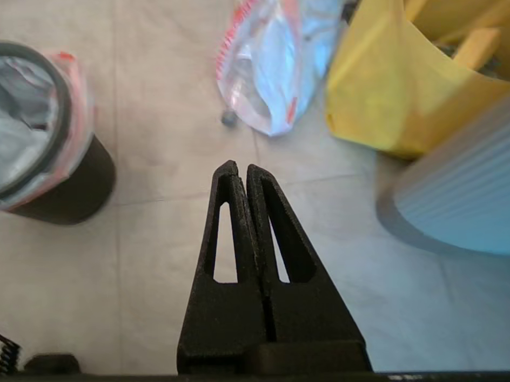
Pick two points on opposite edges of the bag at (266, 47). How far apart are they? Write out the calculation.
Physical size ≈ 20.7 cm
Edges: (228, 31), (325, 72)
Size in the image = sqrt((325 - 228)^2 + (72 - 31)^2) = 105 px
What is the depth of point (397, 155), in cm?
67.0
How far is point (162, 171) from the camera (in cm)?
73.0
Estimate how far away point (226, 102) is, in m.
0.73
